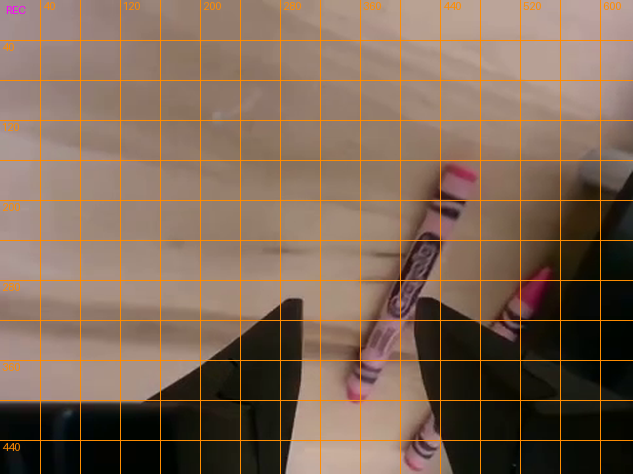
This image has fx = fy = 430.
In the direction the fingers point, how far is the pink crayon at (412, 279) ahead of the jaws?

approx. 0.022 m

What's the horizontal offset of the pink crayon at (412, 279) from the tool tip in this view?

0.016 m right

